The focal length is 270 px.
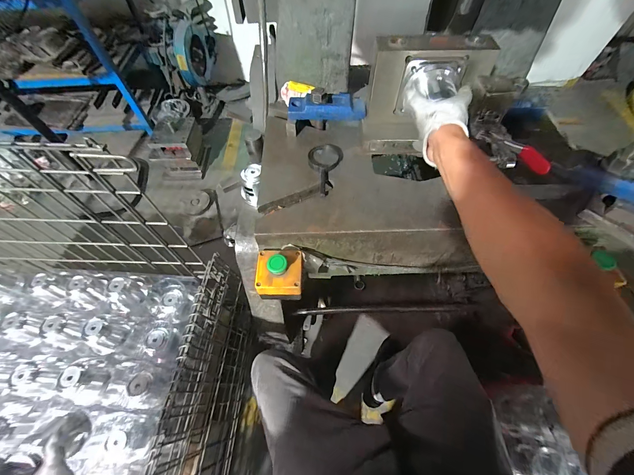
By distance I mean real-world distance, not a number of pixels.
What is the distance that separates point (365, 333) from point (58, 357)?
960mm

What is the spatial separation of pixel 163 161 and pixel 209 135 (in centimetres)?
33.1

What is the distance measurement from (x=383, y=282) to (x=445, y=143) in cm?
87.6

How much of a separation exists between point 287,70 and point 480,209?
51.6 centimetres

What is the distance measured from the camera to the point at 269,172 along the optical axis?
52.9 cm

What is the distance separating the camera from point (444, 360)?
0.565m

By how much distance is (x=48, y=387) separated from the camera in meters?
0.593

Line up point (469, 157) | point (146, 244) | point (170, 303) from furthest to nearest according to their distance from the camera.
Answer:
point (170, 303)
point (146, 244)
point (469, 157)

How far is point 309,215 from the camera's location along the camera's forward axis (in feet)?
1.564

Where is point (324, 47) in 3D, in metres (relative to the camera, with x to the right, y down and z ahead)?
(0.016, -0.396, 0.560)

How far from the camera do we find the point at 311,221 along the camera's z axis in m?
0.469

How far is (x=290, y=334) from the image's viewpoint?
1.086 metres

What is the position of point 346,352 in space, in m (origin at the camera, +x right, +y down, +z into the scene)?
(0.119, 0.459, 1.073)

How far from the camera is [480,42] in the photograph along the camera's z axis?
0.446 meters

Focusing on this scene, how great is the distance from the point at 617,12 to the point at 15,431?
2.840 metres

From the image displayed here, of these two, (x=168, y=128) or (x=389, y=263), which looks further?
(x=168, y=128)

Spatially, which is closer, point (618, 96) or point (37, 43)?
point (37, 43)

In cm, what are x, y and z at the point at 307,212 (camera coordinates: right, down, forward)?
(-1.6, -4.6, 48.1)

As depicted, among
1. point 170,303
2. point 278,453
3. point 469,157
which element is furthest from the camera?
point 170,303

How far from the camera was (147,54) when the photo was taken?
4.786ft

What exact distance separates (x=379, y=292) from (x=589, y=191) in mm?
812

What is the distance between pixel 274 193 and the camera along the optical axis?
1.656 ft

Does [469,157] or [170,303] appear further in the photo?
[170,303]
